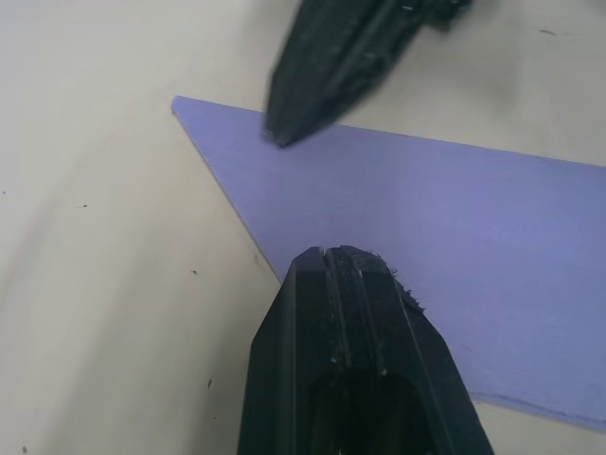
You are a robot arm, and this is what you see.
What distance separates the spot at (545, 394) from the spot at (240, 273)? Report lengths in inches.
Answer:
Best guess: 3.4 in.
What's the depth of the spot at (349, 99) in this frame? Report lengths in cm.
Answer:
The spot at (349, 99) sits about 11.1 cm away.
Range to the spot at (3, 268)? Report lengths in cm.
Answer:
I'd say 11.9 cm.
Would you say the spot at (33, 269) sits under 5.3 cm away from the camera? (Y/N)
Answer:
N
